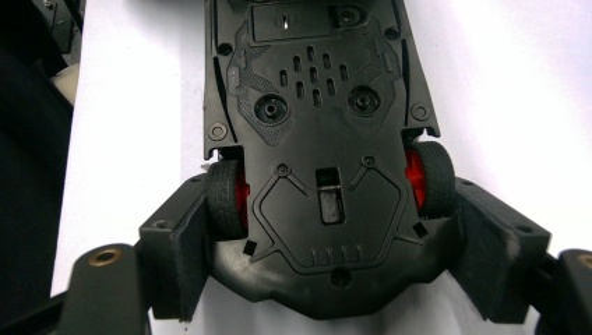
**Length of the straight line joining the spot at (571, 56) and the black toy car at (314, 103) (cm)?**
13.6 cm

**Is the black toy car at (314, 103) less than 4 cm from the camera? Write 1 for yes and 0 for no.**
0

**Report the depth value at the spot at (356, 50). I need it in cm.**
8.6 cm

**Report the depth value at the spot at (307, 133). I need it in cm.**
7.8 cm

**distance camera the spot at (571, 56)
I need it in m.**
0.137 m

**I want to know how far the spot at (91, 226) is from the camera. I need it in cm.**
10.6 cm

